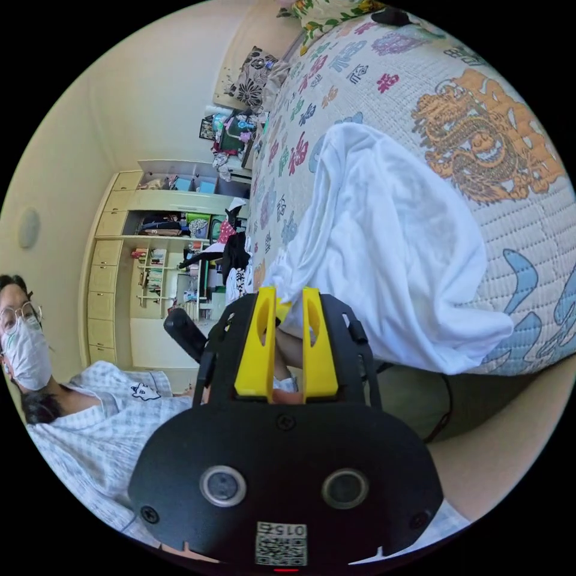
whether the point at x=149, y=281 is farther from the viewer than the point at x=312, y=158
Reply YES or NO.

YES

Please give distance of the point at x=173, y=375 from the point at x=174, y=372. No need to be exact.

0.1 metres

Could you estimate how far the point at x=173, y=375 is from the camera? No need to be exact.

2.1 metres

